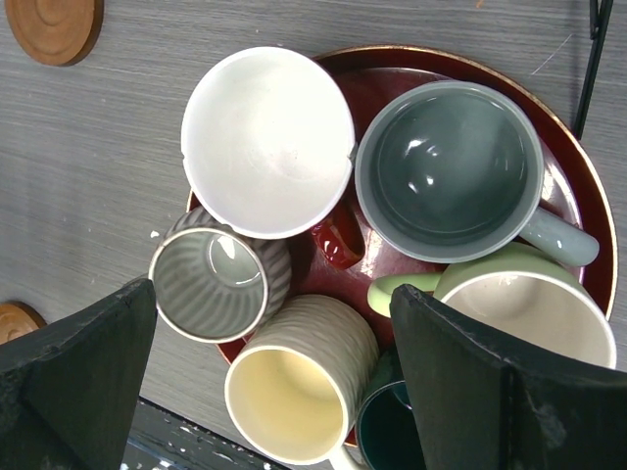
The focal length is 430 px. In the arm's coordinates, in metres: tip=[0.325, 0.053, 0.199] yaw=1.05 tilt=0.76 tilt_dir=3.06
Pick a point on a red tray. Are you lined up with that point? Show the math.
Red tray: at (600, 196)
Where the gripper would land if lowered straight down: (347, 233)
Gap right in the picture ≈ 0.138 m
Gap up in the picture ≈ 0.025 m
Picture right, in the arm's axes = (cos(yaw), sin(yaw)) = (cos(1.05), sin(1.05)) = (0.498, 0.867)
Picture up, in the arm's axes = (-sin(yaw), cos(yaw)) = (-0.867, 0.498)
Move = gap right * picture right + gap up * picture up = 0.138 * (0.498, 0.867) + 0.025 * (-0.867, 0.498) = (0.047, 0.132) m
Goal = tip + move = (0.325, 0.053) + (0.047, 0.132) = (0.372, 0.185) m
Length of the move = sqrt(0.047^2 + 0.132^2) = 0.140 m
Lined up (within 0.02 m)? 0.140 >= 0.02, so no
